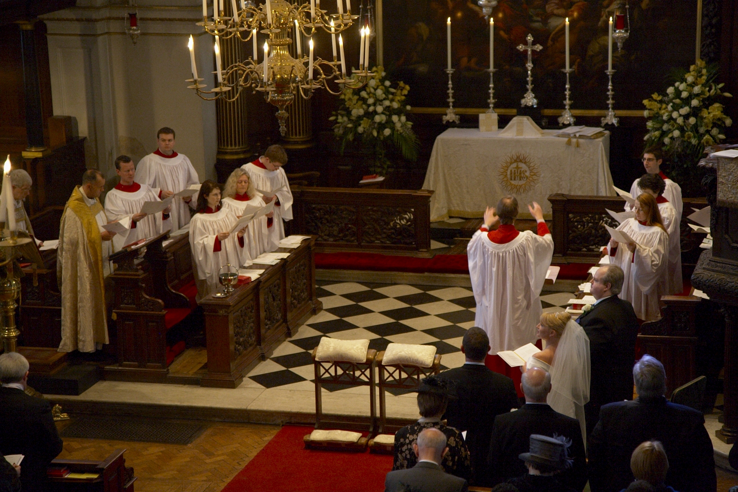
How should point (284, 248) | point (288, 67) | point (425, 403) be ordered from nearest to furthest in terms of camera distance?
point (425, 403) < point (288, 67) < point (284, 248)

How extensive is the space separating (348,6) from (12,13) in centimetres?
622

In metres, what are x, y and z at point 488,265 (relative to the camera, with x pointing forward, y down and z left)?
(14.54, 0.15, -0.97)

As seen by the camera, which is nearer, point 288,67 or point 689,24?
point 288,67

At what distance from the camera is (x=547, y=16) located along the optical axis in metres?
25.8

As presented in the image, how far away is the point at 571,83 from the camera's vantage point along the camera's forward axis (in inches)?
1019

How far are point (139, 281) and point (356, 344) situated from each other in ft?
8.44

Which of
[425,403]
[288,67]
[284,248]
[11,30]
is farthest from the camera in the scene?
[11,30]

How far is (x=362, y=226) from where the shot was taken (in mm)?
22156

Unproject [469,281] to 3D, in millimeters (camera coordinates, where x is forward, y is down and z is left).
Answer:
(20676, 409, -1152)

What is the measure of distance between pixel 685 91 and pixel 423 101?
5669mm

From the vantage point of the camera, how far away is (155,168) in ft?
69.0

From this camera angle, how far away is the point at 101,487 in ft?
34.6

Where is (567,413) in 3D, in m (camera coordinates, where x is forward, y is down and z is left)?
(11.02, 1.03, -1.22)

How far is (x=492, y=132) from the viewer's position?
81.5 feet

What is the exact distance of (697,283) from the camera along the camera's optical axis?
448 inches

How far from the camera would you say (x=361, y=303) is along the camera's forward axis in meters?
19.9

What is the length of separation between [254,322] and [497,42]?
10.9 meters

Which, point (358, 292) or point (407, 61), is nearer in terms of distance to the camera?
point (358, 292)

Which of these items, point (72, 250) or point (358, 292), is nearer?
point (72, 250)

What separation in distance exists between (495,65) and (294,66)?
38.8ft

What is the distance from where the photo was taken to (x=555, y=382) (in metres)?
10.9

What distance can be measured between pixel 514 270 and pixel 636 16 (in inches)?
449
